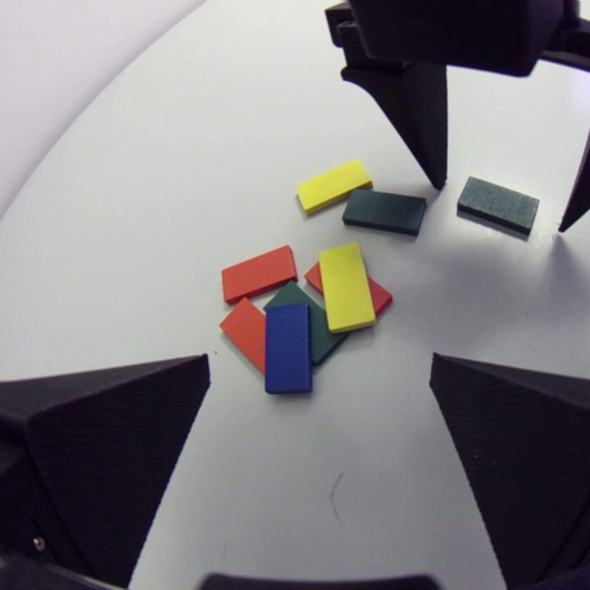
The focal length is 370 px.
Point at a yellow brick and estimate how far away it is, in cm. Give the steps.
Pixel: (324, 189)
Edge pixels: (300, 201), (366, 171)
Span in pixels = √((366 − 300)² + (201 − 171)²) = 72 px
Actual span ≈ 4.2 cm
Distance = focal length × actual span ÷ span in pixels = 370 × 4.2 ÷ 72 = 21.6 cm
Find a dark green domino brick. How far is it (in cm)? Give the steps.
Pixel: (386, 211)
Edge pixels: (347, 205), (422, 217)
Span in pixels = √((422 − 347)² + (217 − 205)²) = 76 px
Actual span ≈ 4.1 cm
Distance = focal length × actual span ÷ span in pixels = 370 × 4.1 ÷ 76 = 20.0 cm
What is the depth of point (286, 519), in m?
0.138
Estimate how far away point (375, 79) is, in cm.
14.3
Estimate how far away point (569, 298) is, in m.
0.146
